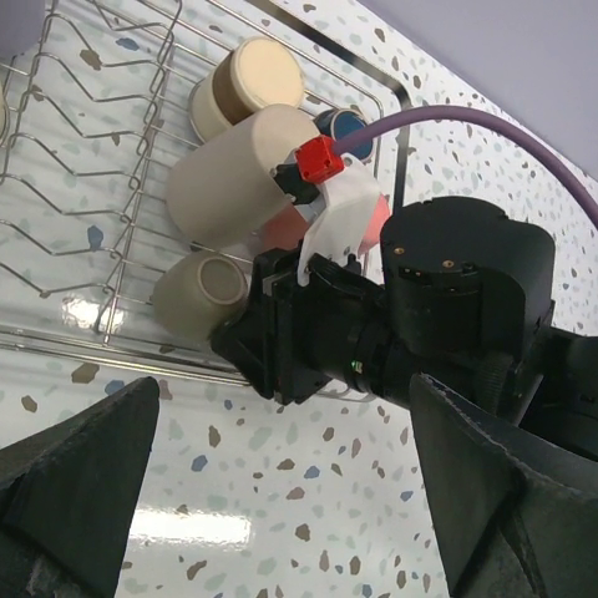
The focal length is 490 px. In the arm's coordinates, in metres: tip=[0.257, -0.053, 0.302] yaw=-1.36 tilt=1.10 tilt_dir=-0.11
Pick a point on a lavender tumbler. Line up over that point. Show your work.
Lavender tumbler: at (11, 24)
Where the gripper would land: (104, 382)
Gap right in the picture ~ -0.088 m
Gap up in the picture ~ 0.236 m
Picture right, in the arm's axes = (cos(yaw), sin(yaw)) = (cos(-1.36), sin(-1.36)) = (0.209, -0.978)
Picture up, in the arm's axes = (-sin(yaw), cos(yaw)) = (0.978, 0.209)
Move = gap right * picture right + gap up * picture up = -0.088 * (0.209, -0.978) + 0.236 * (0.978, 0.209) = (0.212, 0.135) m
Target = tip + move = (0.257, -0.053) + (0.212, 0.135) = (0.469, 0.082) m
Length of the move = sqrt(0.212**2 + 0.135**2) = 0.251 m
Lined up before moving (within 0.02 m)? 0.251 >= 0.02, so no
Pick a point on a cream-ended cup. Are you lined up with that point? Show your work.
Cream-ended cup: at (202, 292)
Where the gripper would land: (104, 382)
Gap right in the picture ~ 0.047 m
Gap up in the picture ~ 0.066 m
Picture right, in the arm's axes = (cos(yaw), sin(yaw)) = (cos(-1.36), sin(-1.36)) = (0.209, -0.978)
Picture up, in the arm's axes = (-sin(yaw), cos(yaw)) = (0.978, 0.209)
Move = gap right * picture right + gap up * picture up = 0.047 * (0.209, -0.978) + 0.066 * (0.978, 0.209) = (0.074, -0.032) m
Target = tip + move = (0.257, -0.053) + (0.074, -0.032) = (0.331, -0.085) m
Length of the move = sqrt(0.074**2 + (-0.032)**2) = 0.081 m
Lined up (within 0.02 m)? 0.081 >= 0.02, so no
